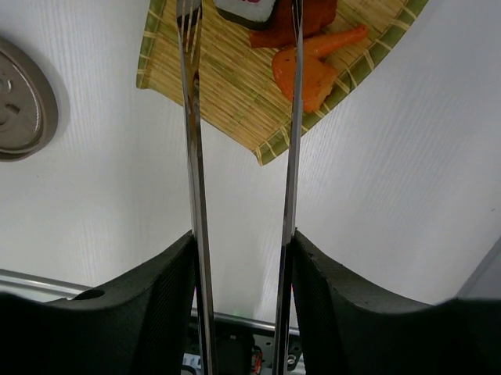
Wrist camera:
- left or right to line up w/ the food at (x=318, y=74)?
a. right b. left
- a
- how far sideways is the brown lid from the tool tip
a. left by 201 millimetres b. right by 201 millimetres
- a
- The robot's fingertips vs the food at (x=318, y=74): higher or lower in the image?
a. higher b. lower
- b
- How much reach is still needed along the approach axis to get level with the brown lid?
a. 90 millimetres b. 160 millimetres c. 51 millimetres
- b
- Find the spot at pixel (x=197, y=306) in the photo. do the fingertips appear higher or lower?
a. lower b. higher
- b
